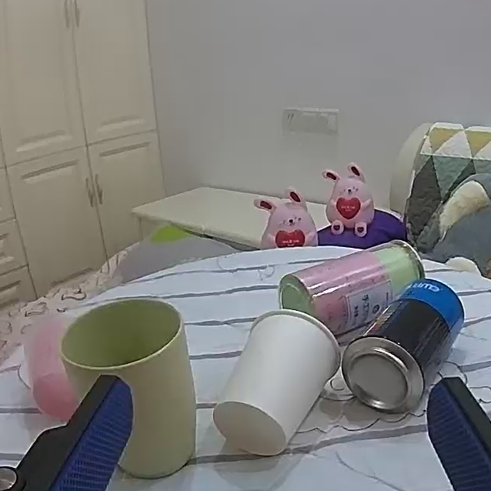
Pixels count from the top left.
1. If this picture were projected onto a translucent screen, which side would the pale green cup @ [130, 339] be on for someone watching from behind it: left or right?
right
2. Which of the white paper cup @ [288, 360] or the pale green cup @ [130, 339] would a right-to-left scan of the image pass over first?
the white paper cup
